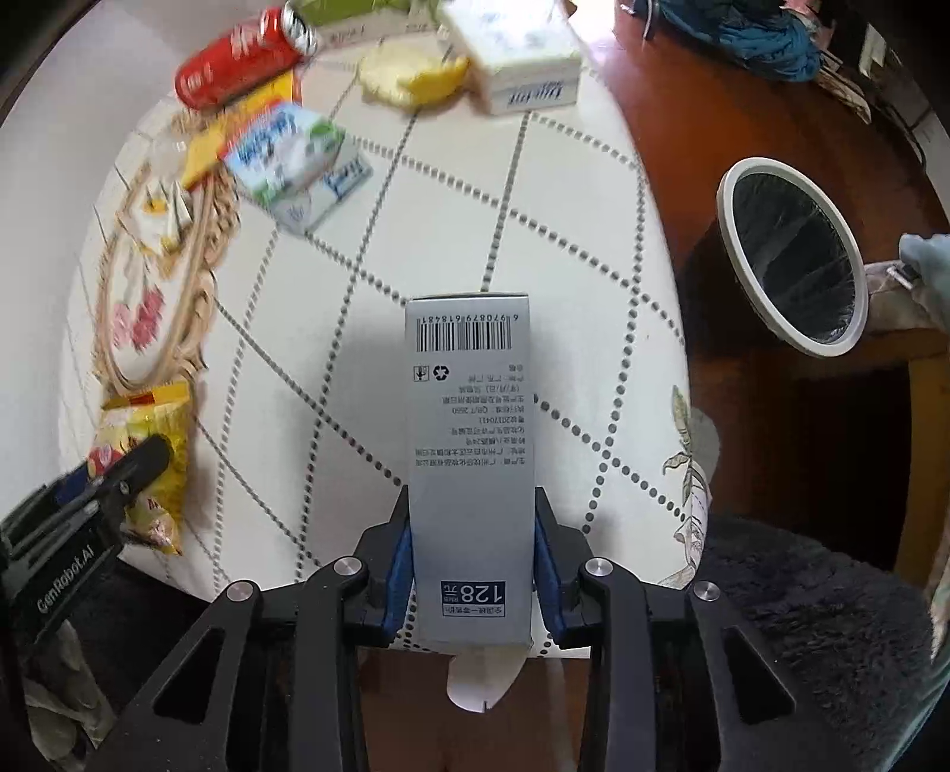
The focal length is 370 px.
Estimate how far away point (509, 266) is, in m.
0.128
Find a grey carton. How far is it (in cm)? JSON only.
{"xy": [470, 450], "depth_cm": 9.1}
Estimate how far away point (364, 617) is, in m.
0.061
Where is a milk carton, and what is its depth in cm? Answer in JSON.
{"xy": [292, 166], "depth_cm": 11.9}
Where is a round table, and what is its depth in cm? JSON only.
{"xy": [475, 195], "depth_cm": 13.2}
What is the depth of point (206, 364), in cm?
15.2
